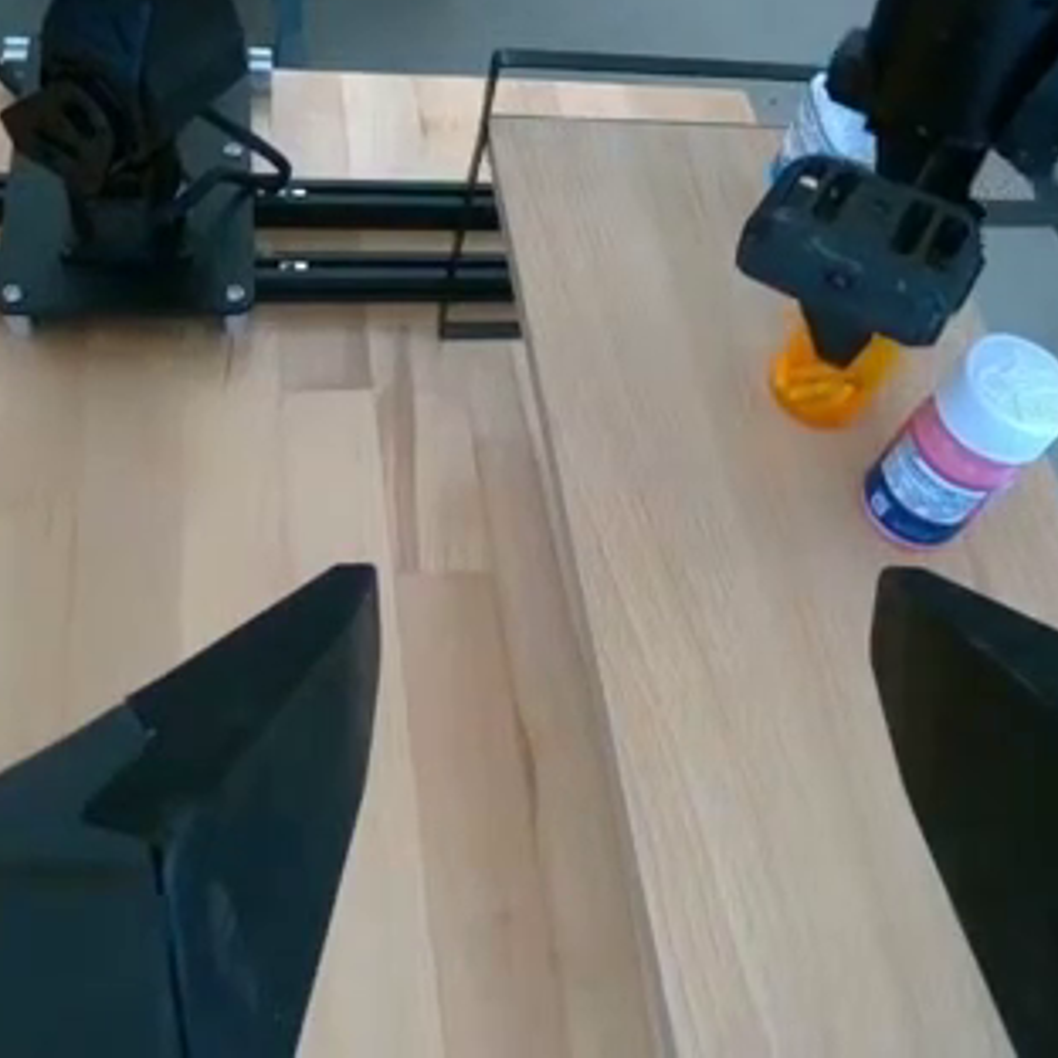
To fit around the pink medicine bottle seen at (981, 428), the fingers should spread 4 centimetres.
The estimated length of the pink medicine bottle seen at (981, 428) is 8 centimetres.
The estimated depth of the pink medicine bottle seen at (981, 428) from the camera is 34 centimetres.
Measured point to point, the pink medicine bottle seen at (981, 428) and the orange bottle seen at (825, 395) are 8 centimetres apart.
